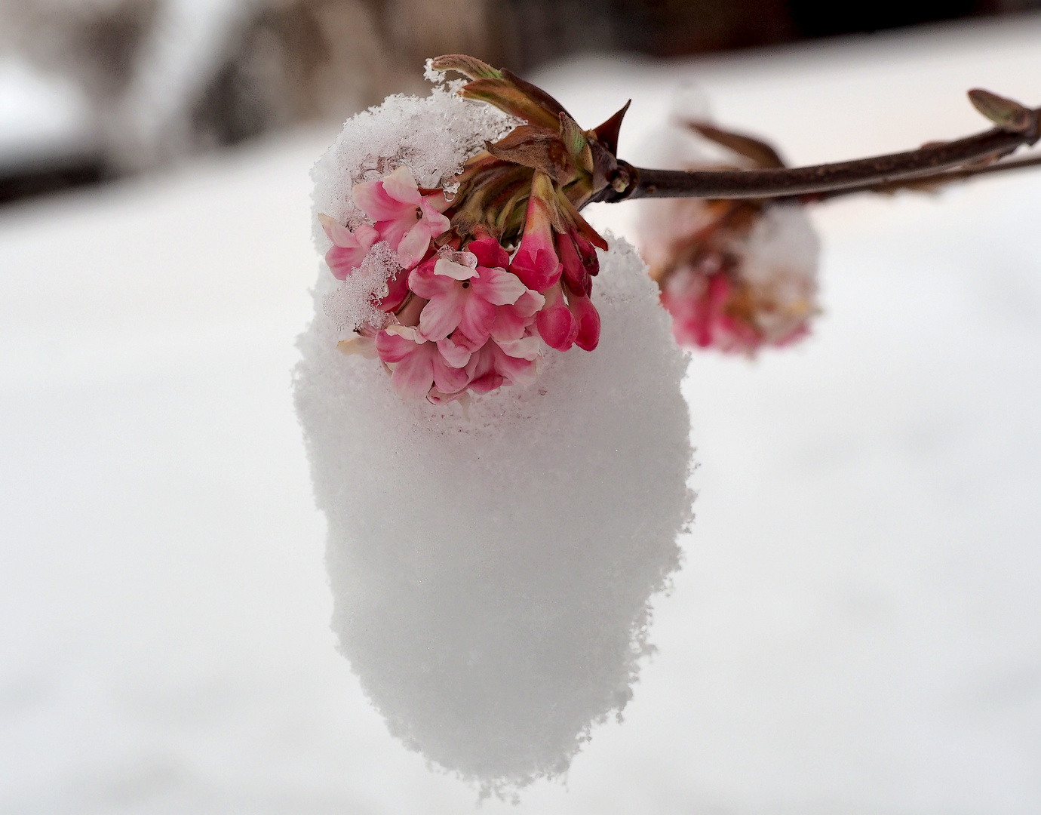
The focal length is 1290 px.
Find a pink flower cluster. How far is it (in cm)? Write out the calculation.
Position in the image: (466, 291)
Opposite edges: (323, 227), (596, 343)
Span in the image = sqrt((596 - 323)**2 + (343 - 227)**2) = 297 px
Physical span ~ 4.0 cm
Distance from the camera = focal length * physical span / span in the image = 1290 * 4.0 / 297 = 17.4 cm
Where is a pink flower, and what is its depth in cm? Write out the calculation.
Position in the image: (537, 241)
Opposite edges: (535, 290), (540, 170)
Span in the image = sqrt((540 - 535)**2 + (290 - 170)**2) = 120 px
Physical span ~ 1.6 cm
Distance from the camera = focal length * physical span / span in the image = 1290 * 1.6 / 120 = 17.2 cm
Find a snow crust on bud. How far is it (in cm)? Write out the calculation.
Position in the image: (503, 531)
Opposite edges: (462, 776), (611, 239)
Span in the image = sqrt((611 - 462)**2 + (776 - 239)**2) = 557 px
Physical span ~ 8.4 cm
Distance from the camera = focal length * physical span / span in the image = 1290 * 8.4 / 557 = 19.5 cm
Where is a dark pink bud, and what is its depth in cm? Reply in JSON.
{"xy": [557, 321], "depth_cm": 17.5}
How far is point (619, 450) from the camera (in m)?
0.19
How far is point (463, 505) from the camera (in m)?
0.19
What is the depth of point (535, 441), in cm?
19.1
